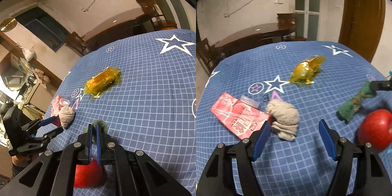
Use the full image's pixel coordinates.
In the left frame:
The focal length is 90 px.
**Question:** Camera distance of point x=63, y=132? Answer in cm.
**Answer:** About 26.5cm

**Question:** Report the point-to-point distance between the rag at x=66, y=115 and the packet at x=56, y=106. Answer in cm.
**Answer:** About 9.8cm

**Question:** Find the real distance, not the image one, between point x=139, y=58 and point x=87, y=71. Answer in cm.
**Answer:** About 22.6cm

**Question:** Depth-wise, the packet at x=56, y=106 or the wrapper at x=101, y=81: which comes first?
**Answer:** The wrapper

**Question:** For the rag at x=66, y=115 and point x=87, y=71, whose distance to the camera is larger?
**Answer:** Point x=87, y=71

**Question:** Give me the range from the camera to point x=42, y=62. Answer in cm.
**Answer:** About 122.8cm

**Question:** Work out how far point x=139, y=58 is from the camera's viewpoint. Answer in cm.
**Answer:** About 23.2cm

